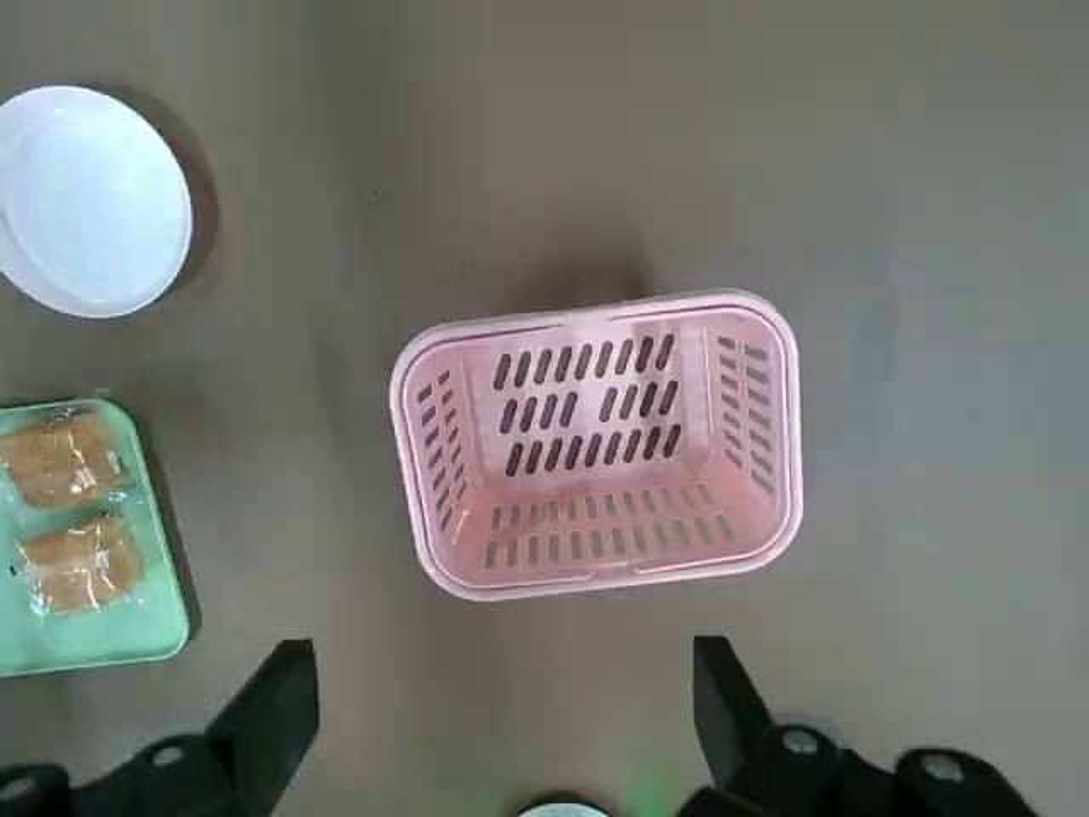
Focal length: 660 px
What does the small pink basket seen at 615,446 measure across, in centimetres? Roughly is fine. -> 20 cm
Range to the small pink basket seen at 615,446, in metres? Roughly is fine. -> 0.61 m
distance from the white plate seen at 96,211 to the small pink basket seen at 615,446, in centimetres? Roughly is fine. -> 50 cm
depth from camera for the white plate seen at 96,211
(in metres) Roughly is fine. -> 0.56 m
